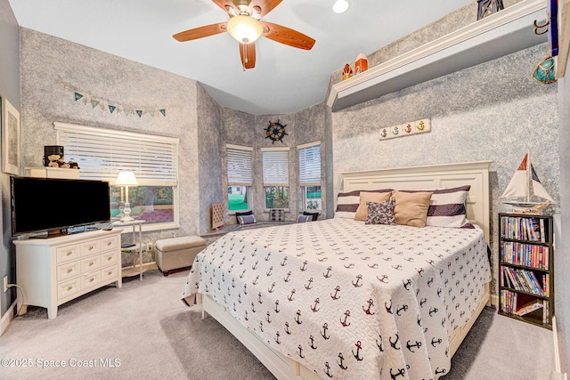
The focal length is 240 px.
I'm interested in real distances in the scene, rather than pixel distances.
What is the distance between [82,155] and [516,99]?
15.6 ft

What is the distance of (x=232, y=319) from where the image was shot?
5.64ft

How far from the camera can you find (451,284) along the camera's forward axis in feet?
4.59

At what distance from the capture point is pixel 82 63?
293 centimetres

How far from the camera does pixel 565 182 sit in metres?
1.18

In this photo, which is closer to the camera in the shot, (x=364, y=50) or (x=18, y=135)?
(x=18, y=135)

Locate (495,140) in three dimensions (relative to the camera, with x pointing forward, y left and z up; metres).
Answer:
(2.28, -2.04, 0.48)

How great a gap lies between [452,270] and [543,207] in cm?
119

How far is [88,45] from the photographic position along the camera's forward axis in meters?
2.95

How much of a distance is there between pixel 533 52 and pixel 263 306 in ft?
10.1

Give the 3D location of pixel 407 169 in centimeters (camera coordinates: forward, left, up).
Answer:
(281, -146, 24)

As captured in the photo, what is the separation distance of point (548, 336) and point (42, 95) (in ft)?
17.1

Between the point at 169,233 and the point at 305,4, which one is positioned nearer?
the point at 305,4

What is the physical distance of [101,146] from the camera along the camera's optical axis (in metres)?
3.11

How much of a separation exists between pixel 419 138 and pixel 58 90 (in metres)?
4.33

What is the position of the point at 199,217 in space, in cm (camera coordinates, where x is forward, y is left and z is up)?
(390, 143, -46)

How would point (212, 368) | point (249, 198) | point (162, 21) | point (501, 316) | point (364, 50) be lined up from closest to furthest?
point (212, 368), point (501, 316), point (162, 21), point (364, 50), point (249, 198)

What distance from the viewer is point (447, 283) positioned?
1350 mm

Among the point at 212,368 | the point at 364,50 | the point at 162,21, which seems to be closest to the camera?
the point at 212,368

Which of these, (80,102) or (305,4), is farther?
(80,102)

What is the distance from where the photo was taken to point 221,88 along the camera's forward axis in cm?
408

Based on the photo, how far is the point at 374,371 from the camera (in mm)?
863

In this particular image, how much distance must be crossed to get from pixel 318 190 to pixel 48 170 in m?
4.04
